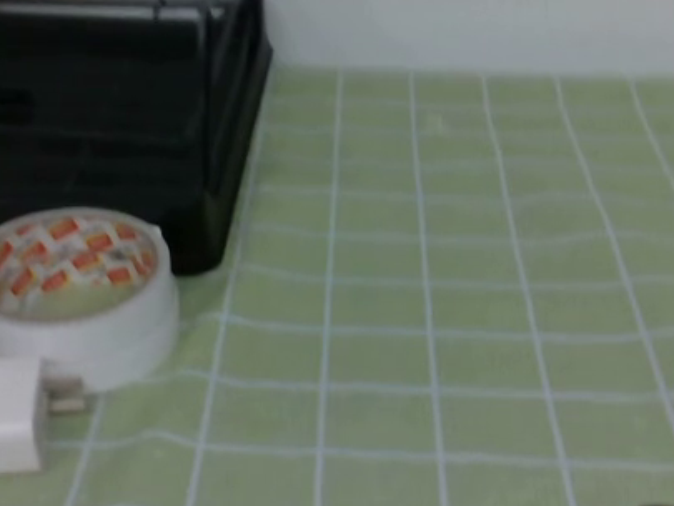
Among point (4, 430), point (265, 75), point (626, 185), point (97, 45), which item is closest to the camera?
point (4, 430)

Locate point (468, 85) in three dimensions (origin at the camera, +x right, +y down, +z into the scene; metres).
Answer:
(0.082, -0.105, 0.647)

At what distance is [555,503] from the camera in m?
0.378

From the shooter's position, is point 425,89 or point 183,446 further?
point 425,89

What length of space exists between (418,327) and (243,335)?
0.079 metres

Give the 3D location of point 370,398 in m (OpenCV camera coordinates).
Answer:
(0.014, 0.061, 0.418)

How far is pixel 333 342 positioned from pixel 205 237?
3.44 inches

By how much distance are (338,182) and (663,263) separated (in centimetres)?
17.0

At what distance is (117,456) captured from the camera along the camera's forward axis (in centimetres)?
38.4

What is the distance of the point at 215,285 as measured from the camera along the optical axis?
1.557 ft

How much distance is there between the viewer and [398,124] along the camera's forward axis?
603 mm

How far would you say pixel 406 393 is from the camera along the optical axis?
421mm

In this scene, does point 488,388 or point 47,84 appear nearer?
point 488,388

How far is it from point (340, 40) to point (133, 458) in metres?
0.400

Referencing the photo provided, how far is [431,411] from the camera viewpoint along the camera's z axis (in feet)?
1.356

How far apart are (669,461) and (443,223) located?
0.174 meters

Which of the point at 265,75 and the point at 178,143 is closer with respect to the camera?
the point at 178,143

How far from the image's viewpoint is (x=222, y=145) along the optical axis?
0.530 m

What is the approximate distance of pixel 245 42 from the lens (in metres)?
0.623

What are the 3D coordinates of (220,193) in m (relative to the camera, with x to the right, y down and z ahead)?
(-0.059, -0.030, 0.513)

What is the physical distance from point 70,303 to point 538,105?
31.6cm

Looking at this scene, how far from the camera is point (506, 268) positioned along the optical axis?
494 millimetres

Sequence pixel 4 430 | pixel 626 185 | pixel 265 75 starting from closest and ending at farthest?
pixel 4 430 → pixel 626 185 → pixel 265 75
